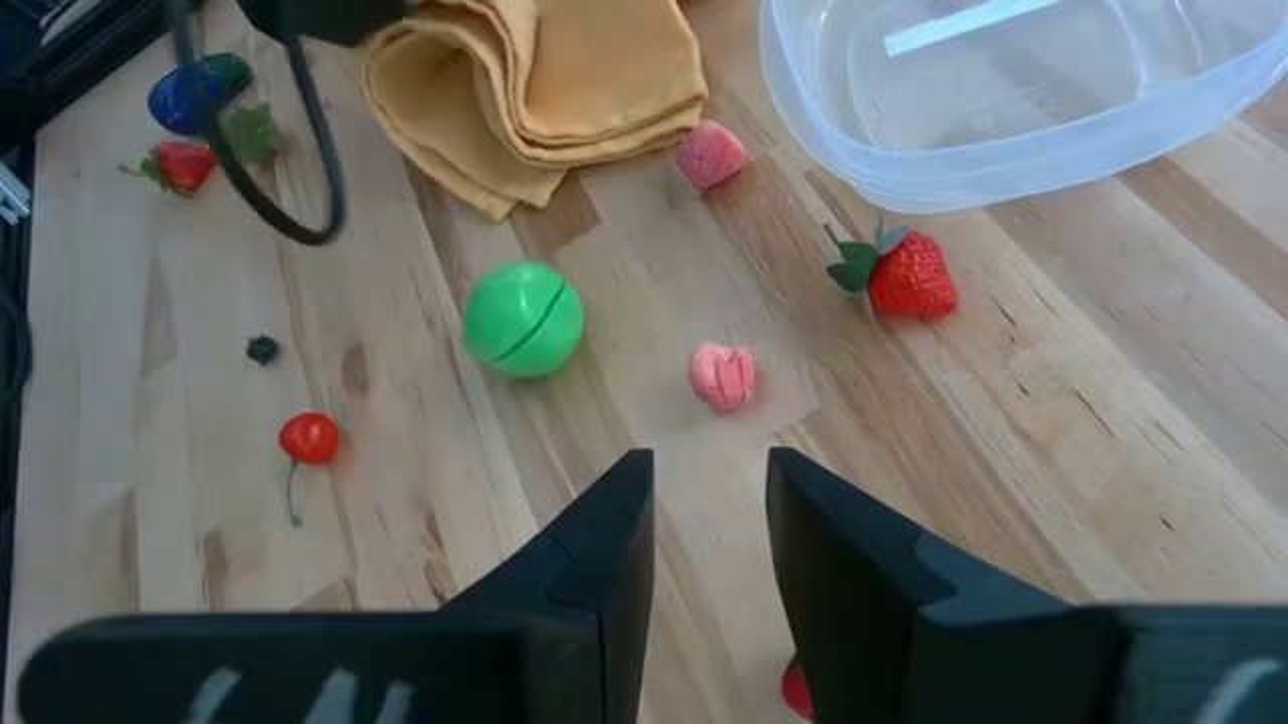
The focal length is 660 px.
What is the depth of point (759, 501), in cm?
24.7
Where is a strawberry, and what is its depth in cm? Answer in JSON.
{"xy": [892, 268], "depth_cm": 23.6}
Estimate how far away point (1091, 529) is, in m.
0.21
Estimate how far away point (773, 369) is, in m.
0.26
